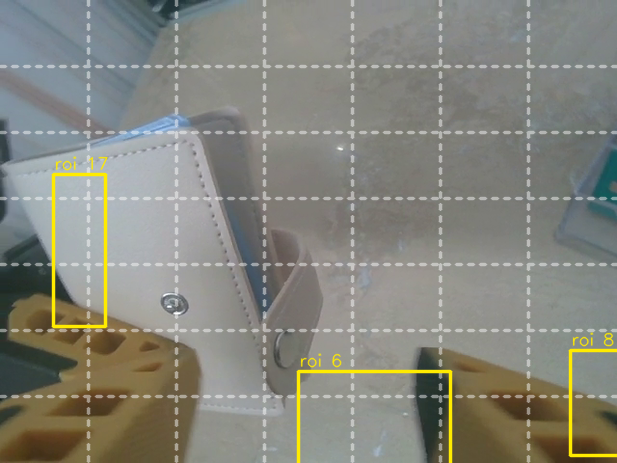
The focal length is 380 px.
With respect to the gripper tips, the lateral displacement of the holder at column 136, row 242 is 5.2 centimetres to the left.
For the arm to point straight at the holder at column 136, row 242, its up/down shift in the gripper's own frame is 1.8 centimetres up.
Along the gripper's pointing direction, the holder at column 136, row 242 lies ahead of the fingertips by 3.1 centimetres.
